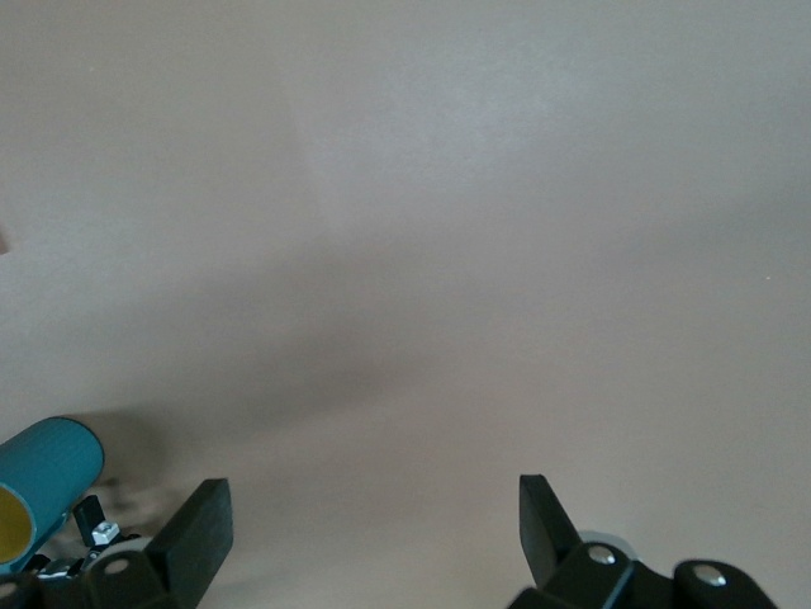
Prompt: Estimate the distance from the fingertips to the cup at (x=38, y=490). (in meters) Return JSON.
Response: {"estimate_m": 0.365}

